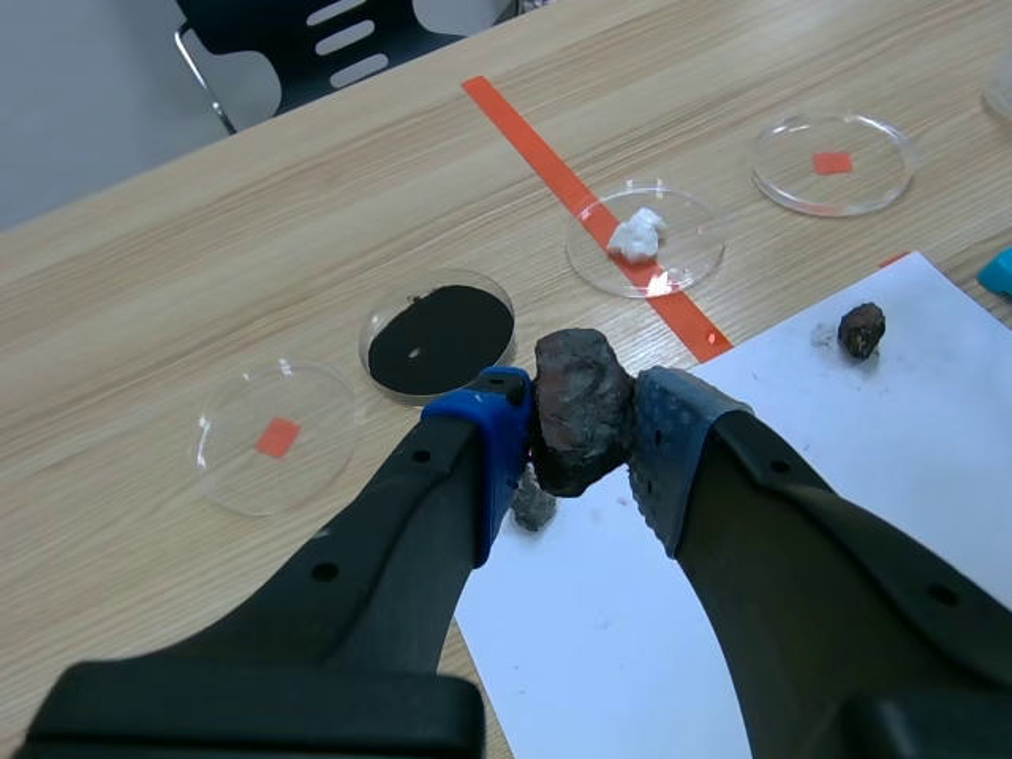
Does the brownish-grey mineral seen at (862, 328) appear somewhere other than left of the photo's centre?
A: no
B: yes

B

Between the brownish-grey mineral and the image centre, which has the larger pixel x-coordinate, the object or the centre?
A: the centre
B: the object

B

